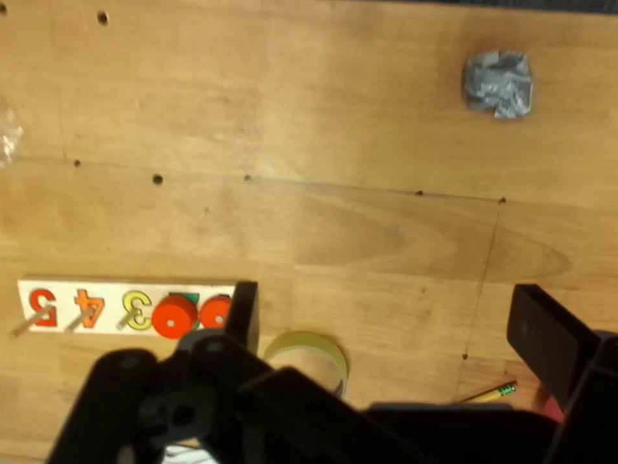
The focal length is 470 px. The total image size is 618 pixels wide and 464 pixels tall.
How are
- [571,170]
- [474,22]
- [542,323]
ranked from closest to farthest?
1. [542,323]
2. [474,22]
3. [571,170]

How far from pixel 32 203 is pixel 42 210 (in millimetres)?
10

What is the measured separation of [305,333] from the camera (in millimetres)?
449

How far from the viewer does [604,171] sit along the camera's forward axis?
382mm

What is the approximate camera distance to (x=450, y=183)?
392 millimetres

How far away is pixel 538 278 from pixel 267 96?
0.915 ft

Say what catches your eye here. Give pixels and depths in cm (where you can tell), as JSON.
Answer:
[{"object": "end red block", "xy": [215, 312]}, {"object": "pale peg board", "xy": [66, 290], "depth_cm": 44.1}]

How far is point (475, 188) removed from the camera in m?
0.392

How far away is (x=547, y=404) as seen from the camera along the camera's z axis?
458 mm

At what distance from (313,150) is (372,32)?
0.323ft

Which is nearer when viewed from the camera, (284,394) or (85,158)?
(284,394)

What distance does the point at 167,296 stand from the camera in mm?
435

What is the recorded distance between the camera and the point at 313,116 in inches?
14.85

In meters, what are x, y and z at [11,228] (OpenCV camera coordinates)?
(-0.272, -0.003, 0.426)

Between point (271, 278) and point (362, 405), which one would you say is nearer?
point (271, 278)

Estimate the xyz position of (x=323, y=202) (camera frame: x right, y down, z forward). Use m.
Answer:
(0.012, -0.025, 0.402)

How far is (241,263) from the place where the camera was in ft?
1.402

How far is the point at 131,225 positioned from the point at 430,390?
0.325 metres
